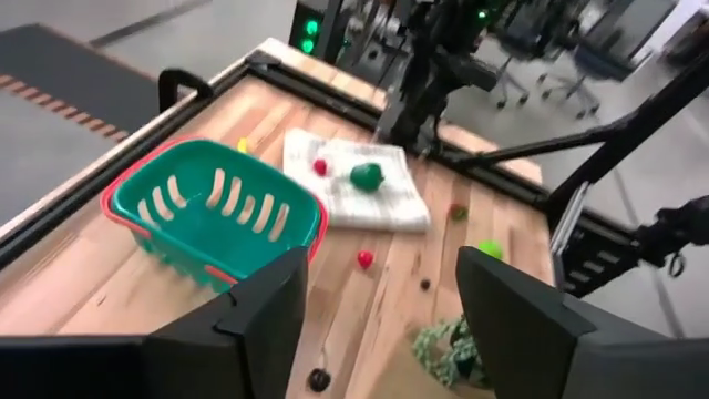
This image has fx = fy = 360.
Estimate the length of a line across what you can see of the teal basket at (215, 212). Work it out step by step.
Physical size ≈ 17.0 cm
Opposite edges: (178, 271), (252, 156)
Size in pixels = √((252 − 178)² + (271 − 156)²) = 137 px
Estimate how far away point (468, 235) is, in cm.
67.8
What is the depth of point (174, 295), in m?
0.43
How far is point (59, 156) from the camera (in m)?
1.48
